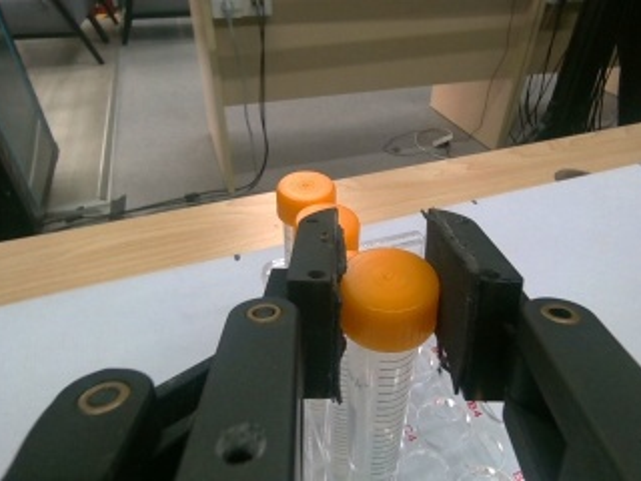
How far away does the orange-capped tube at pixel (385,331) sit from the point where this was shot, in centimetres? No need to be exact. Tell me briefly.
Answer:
That's 9 centimeters.
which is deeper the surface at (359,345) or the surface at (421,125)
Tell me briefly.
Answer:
The surface at (421,125), by depth.
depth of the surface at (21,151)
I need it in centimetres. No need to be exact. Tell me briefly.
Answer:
About 131 centimeters.
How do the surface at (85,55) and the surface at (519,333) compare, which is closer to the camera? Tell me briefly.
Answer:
The surface at (519,333) is in front.
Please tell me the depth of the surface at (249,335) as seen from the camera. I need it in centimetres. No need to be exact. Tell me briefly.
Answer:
That's 7 centimeters.
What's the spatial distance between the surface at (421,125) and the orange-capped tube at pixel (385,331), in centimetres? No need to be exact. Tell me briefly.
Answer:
roughly 215 centimeters
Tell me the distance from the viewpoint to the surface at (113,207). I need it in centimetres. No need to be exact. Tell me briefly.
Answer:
Around 156 centimeters.
